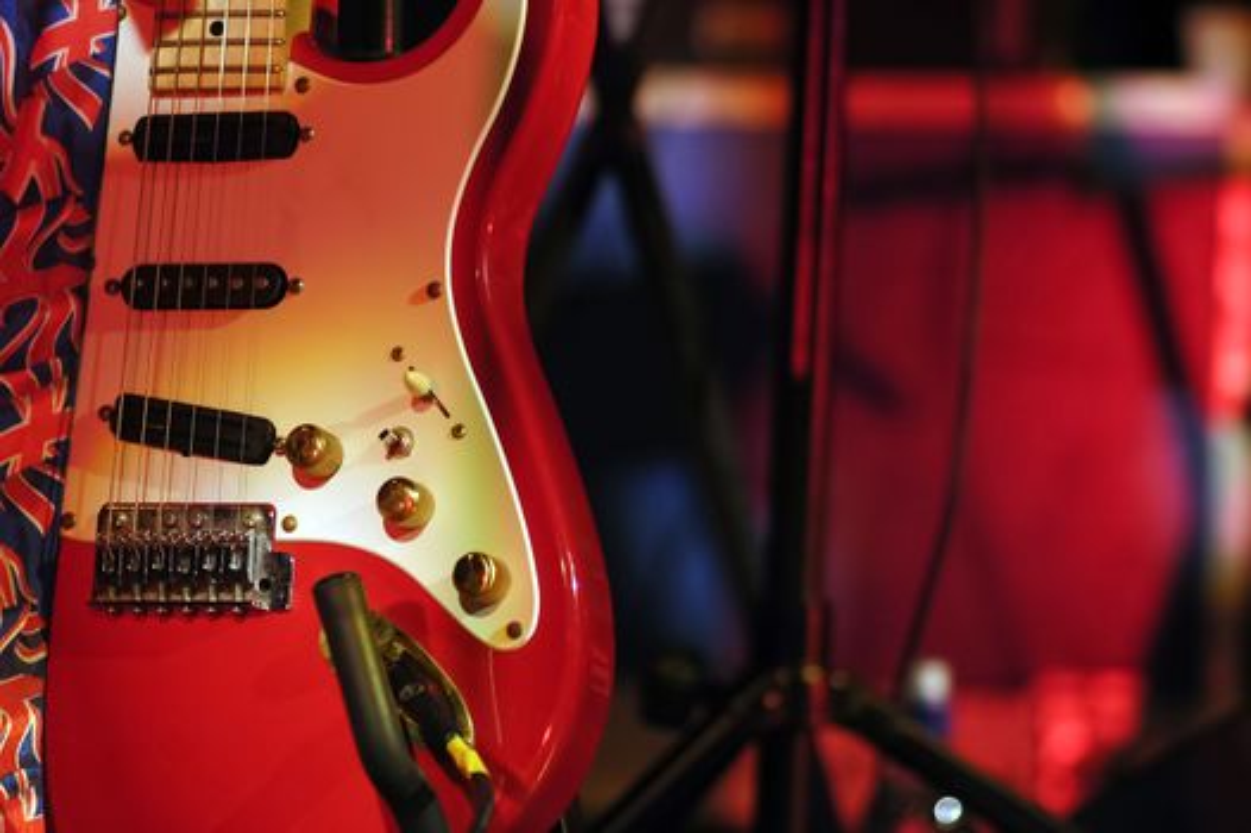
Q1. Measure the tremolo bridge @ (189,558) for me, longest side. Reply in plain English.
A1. around 3.1 inches

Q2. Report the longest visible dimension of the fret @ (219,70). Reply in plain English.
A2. Maybe 2.2 inches.

